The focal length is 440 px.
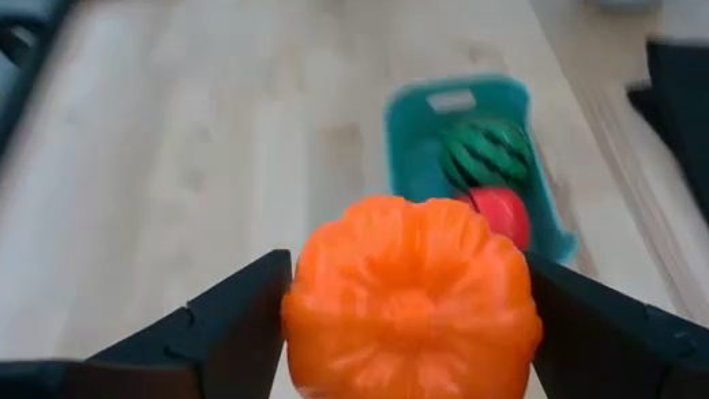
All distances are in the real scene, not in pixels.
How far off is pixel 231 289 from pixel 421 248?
0.038 metres

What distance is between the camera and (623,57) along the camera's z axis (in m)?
0.385

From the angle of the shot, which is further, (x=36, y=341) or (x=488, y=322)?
(x=36, y=341)

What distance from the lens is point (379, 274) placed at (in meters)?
0.088

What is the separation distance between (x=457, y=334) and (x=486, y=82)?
0.272 meters

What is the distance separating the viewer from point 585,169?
1.090ft

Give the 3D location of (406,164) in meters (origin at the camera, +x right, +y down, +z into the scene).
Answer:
(0.042, -0.028, 0.352)

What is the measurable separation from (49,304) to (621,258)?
1.368ft

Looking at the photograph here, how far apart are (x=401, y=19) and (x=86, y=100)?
338mm

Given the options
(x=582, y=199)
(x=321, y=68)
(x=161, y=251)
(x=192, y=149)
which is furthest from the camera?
(x=321, y=68)

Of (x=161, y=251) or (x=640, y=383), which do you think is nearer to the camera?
(x=640, y=383)

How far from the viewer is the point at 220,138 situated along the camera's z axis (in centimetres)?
40.5

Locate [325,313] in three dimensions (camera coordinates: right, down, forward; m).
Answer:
(-0.006, 0.022, 0.084)

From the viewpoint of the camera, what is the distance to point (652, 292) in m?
0.278

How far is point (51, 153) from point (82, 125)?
0.126 feet

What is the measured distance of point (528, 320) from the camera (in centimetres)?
8.4

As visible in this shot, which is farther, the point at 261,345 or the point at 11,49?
the point at 11,49

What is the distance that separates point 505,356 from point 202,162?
357 mm

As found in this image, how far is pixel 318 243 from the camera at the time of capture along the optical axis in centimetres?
9.4

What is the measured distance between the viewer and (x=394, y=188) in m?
0.297

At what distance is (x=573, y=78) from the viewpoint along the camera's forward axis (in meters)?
0.381

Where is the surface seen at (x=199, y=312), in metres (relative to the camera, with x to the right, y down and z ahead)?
(-0.025, 0.019, 0.073)

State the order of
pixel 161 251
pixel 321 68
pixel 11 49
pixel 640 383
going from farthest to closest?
pixel 11 49, pixel 321 68, pixel 161 251, pixel 640 383
